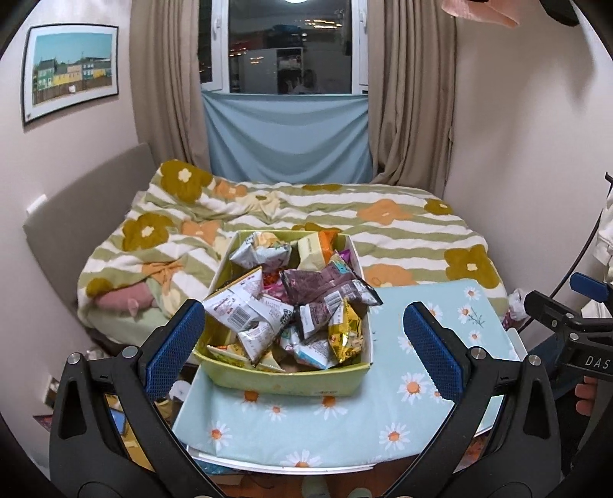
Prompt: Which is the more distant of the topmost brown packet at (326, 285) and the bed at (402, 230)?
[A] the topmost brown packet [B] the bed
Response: [B]

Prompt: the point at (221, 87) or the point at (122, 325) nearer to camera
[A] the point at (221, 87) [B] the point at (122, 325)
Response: [B]

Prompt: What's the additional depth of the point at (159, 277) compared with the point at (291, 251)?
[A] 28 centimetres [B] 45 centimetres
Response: [A]

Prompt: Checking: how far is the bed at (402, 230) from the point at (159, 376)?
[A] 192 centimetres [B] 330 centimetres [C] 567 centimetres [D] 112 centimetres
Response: [D]

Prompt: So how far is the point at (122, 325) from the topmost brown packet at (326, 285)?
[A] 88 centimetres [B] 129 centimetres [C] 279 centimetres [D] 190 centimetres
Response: [A]

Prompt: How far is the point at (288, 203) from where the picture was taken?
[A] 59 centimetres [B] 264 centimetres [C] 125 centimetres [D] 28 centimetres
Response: [C]

